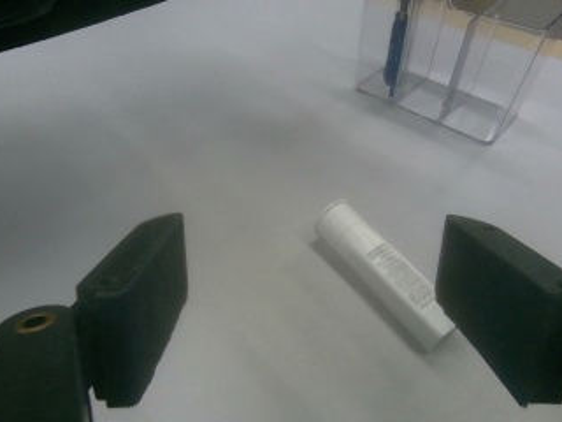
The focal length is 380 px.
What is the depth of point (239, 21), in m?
0.445
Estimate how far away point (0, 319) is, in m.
0.204
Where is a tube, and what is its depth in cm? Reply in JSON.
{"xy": [383, 271], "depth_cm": 19.1}
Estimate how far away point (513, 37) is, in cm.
23.1
